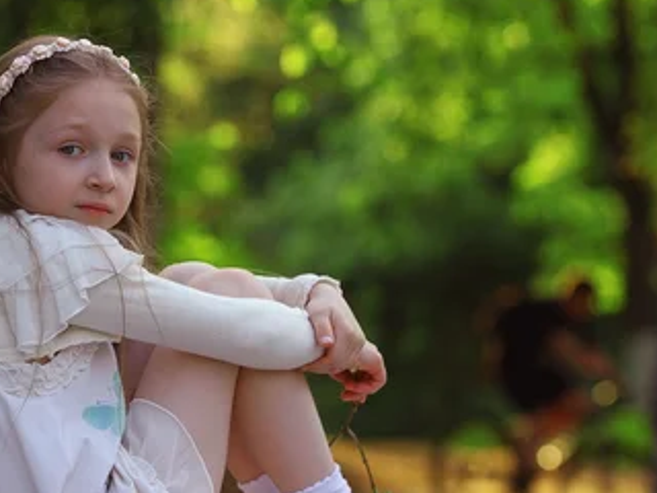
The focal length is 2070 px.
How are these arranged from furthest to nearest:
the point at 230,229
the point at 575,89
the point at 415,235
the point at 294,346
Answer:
the point at 230,229 → the point at 415,235 → the point at 575,89 → the point at 294,346

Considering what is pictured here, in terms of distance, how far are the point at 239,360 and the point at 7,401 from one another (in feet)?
1.56

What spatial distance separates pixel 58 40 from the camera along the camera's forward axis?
4438mm

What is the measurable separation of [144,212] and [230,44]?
128 feet

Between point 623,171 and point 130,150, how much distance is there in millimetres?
21906

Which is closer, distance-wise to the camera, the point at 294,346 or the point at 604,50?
the point at 294,346

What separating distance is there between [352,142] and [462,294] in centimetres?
320

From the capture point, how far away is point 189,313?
13.5ft

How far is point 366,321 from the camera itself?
35.6 metres

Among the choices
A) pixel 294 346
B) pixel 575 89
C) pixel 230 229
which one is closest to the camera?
pixel 294 346

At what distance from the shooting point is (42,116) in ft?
14.0

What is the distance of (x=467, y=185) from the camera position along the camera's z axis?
33.8m

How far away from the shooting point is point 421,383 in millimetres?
34419

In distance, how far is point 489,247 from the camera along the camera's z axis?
34.4m

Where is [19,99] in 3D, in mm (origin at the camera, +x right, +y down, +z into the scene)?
(-642, -305, 4304)

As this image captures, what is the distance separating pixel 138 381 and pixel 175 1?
11.6m

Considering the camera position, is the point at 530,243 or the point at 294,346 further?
the point at 530,243

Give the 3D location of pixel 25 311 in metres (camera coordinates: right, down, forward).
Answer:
(-0.61, 0.13, 4.17)

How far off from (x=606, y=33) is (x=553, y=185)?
7.09ft

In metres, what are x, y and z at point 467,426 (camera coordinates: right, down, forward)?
(2.24, 2.90, 33.38)

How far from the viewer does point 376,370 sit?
4.37 metres

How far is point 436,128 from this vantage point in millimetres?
26890

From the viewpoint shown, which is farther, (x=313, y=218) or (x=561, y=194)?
(x=313, y=218)
